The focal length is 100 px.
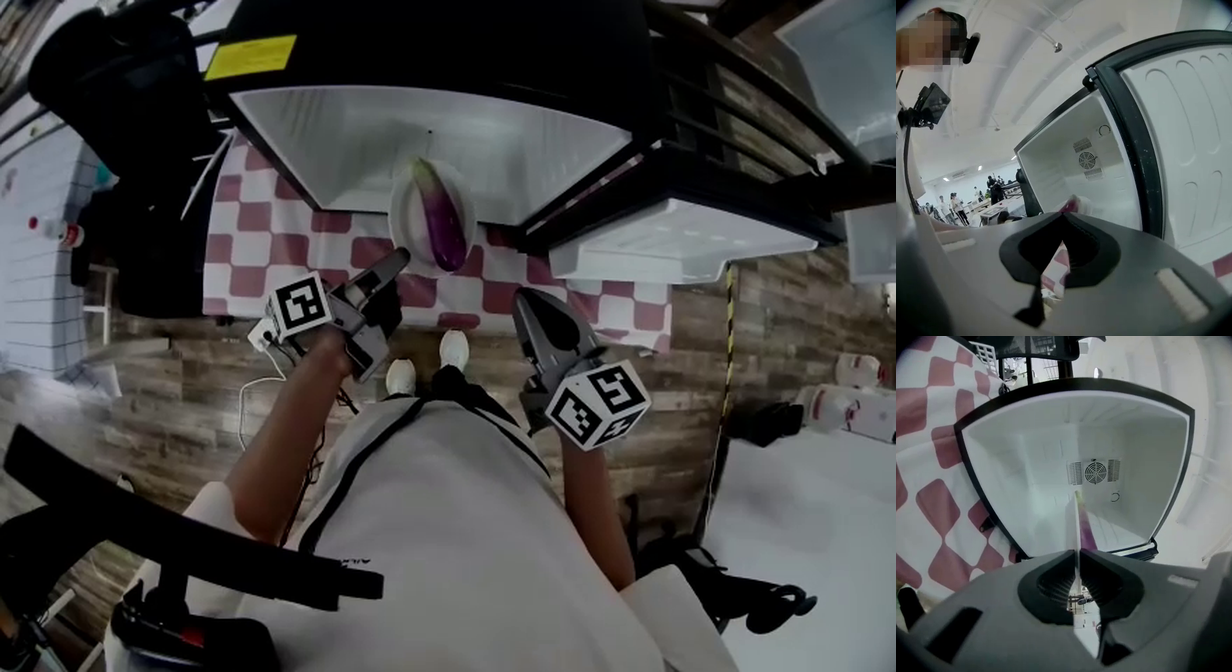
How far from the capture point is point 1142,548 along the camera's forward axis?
273 millimetres

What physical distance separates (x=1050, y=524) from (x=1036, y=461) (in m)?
0.263

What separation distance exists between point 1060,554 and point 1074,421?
35.1cm

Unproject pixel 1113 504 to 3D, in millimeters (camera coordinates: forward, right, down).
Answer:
(445, 238, 4)

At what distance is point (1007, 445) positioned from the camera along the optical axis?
250mm

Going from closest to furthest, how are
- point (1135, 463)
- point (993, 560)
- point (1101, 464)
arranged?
1. point (993, 560)
2. point (1135, 463)
3. point (1101, 464)

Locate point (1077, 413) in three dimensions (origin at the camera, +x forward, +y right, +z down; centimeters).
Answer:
(17.5, 2.5, -20.3)

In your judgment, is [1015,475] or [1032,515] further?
[1032,515]

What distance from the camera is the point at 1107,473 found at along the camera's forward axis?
0.367m

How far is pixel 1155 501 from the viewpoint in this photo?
0.228m

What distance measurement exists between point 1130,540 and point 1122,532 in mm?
41

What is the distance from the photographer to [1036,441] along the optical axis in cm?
31.0

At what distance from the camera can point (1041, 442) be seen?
1.026ft

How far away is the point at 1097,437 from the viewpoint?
29.3 centimetres

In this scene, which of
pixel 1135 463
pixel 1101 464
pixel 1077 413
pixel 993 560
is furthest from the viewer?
pixel 1101 464

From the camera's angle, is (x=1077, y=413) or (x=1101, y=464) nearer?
(x=1077, y=413)

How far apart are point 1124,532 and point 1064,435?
0.412 m

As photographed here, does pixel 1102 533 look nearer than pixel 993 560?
No

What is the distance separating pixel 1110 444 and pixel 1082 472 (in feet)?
0.491

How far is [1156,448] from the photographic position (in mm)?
176

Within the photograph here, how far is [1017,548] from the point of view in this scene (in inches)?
12.39

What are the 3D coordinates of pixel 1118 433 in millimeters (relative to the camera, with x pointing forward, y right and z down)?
(275, 185, -247)

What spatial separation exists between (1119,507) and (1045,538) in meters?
0.356
